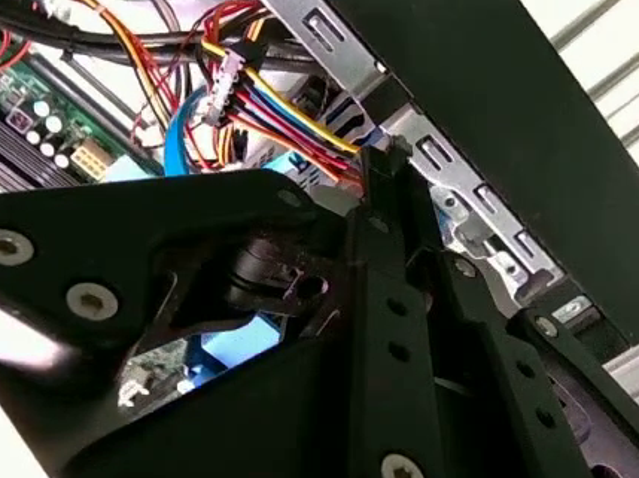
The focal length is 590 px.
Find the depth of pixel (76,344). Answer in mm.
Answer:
Depth: 68 millimeters.
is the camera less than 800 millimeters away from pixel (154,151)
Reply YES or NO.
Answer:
YES
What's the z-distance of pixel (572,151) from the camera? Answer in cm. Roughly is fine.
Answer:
Depth: 17 centimeters.
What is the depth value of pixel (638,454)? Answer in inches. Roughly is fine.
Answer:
Around 4 inches.
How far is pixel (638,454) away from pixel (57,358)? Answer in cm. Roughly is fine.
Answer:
About 9 centimeters.
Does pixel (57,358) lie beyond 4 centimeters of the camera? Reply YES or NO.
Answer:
YES
